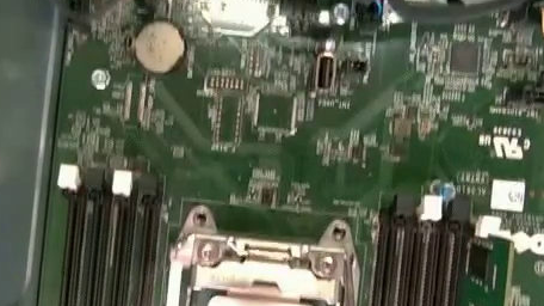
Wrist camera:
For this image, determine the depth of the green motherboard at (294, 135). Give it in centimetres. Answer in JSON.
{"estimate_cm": 19.2}

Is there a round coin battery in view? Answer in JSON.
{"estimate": true}

